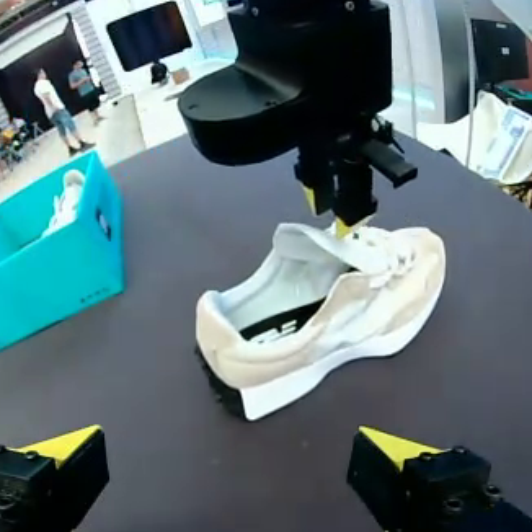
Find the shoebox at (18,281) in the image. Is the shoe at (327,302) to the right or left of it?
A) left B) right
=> B
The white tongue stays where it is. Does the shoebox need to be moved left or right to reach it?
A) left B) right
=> B
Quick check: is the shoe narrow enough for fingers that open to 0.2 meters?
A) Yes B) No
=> A
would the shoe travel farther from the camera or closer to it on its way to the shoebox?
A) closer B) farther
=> B
